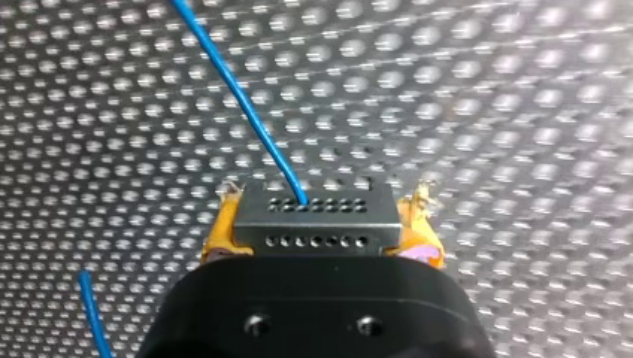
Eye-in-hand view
the spot at pixel 284,236 z distance from camera (inches):
5
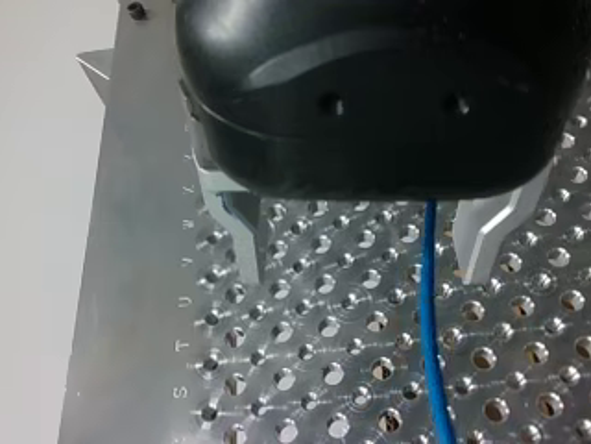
the spot at pixel 311,382 z distance from camera (inches):
9
